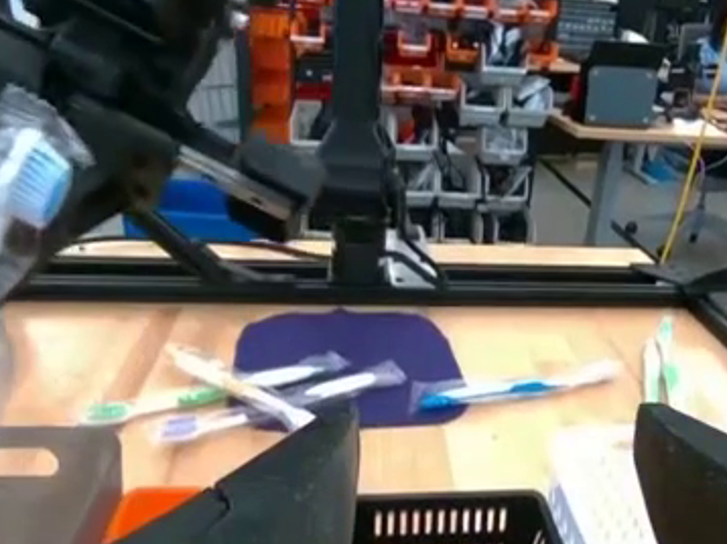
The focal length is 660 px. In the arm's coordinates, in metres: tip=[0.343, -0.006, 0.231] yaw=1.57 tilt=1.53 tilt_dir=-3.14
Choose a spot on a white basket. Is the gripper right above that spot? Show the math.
White basket: pixel (598, 504)
Spot straight below the gripper: below the image
Offset right in the image ≈ 0.079 m
Offset up in the image ≈ 0.169 m
Image right, in the arm's axes = (cos(yaw), sin(yaw)) = (cos(1.57), sin(1.57)) = (0.001, 1.000)
Image up, in the arm's axes = (-sin(yaw), cos(yaw)) = (-1.000, 0.001)
Move = offset right × image right + offset up × image up = 0.079 × (0.001, 1.000) + 0.169 × (-1.000, 0.001) = (-0.169, 0.079) m
Goal = tip + move = (0.343, -0.006) + (-0.169, 0.079) = (0.174, 0.073) m
Distance to move = √((-0.169)² + 0.079²) = 0.187 m
Lined up (within 0.02 m)? 0.187 ≥ 0.02, so no
